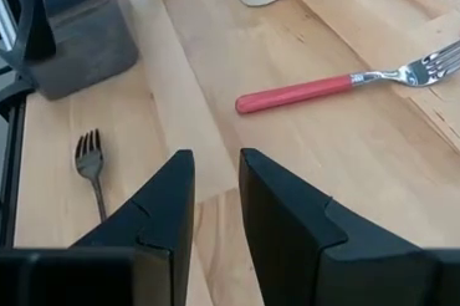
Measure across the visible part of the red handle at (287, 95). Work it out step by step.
Physical span ~ 9.5 cm
Endpoints: (235, 106), (351, 82)
Apparent span = sqrt((351 - 235)**2 + (106 - 82)**2) = 118 px
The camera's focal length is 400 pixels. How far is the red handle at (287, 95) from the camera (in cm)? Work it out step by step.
Depth = focal length * physical span / apparent span = 400 * 9.5 / 118 = 32.2 cm
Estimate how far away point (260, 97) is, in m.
0.344
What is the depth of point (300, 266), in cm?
6.3
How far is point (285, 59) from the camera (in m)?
0.381
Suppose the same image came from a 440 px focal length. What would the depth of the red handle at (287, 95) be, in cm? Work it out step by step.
Depth = focal length * physical span / apparent span = 440 * 9.5 / 118 = 35.4 cm
